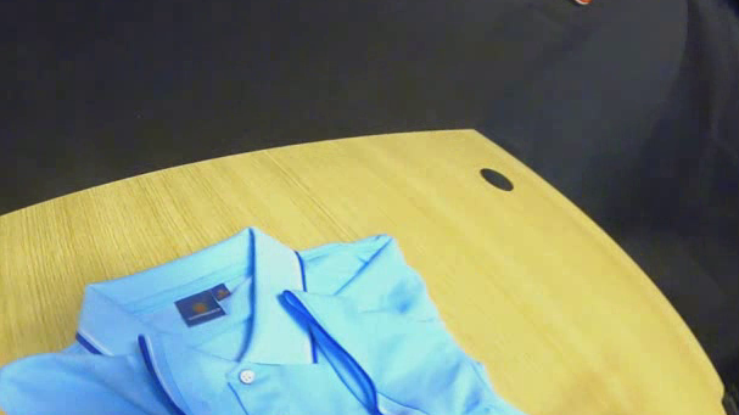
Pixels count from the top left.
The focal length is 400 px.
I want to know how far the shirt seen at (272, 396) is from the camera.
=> Somewhere near 19.7cm.
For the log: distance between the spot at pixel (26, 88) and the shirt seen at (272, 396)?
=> Looks like 30.0cm.
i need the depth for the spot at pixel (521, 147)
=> Looks like 80.7cm.
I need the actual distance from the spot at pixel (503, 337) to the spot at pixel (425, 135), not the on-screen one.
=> Roughly 39.9cm.
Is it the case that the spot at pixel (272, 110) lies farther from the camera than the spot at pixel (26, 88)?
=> yes
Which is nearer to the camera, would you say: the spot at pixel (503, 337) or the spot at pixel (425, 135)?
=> The spot at pixel (503, 337) is closest.
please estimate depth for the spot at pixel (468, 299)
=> Roughly 32.9cm.
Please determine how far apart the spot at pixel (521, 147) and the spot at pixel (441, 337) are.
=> roughly 66.4cm
